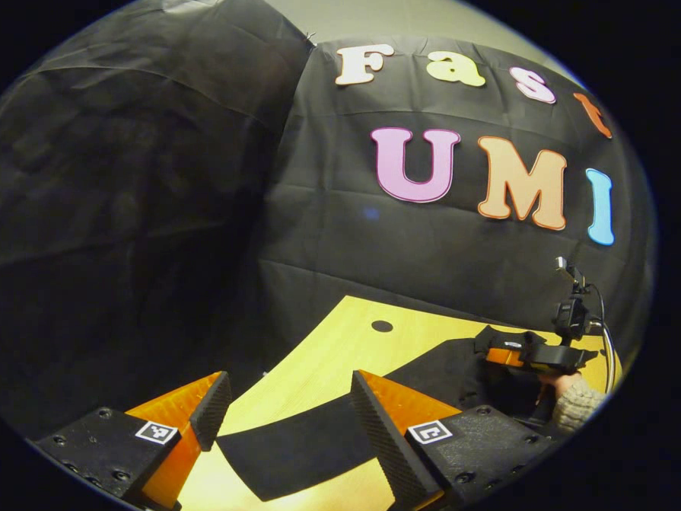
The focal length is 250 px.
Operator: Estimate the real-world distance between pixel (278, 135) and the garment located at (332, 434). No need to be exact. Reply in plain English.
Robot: 101 centimeters
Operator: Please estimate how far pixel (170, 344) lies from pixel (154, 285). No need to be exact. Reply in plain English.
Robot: Around 21 centimeters, point to point.
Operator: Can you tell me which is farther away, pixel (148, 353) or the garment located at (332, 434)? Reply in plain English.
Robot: pixel (148, 353)
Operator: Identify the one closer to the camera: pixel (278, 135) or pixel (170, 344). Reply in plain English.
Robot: Pixel (170, 344) is closest.
